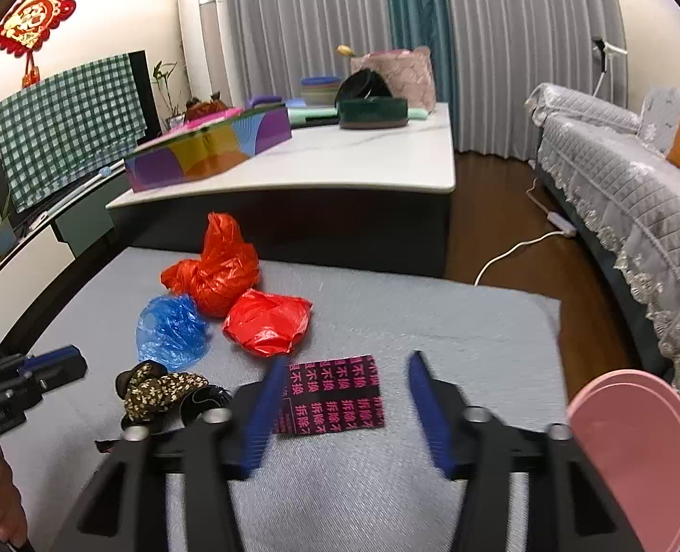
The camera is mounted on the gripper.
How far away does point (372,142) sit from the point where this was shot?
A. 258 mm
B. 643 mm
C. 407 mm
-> C
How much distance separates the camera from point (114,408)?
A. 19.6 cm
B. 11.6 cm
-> A
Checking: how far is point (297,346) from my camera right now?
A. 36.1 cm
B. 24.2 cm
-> B
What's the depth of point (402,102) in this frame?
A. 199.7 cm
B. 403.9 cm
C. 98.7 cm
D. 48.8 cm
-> D
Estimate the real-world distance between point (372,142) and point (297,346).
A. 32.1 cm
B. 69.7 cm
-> A
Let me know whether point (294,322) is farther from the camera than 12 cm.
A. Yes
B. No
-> A
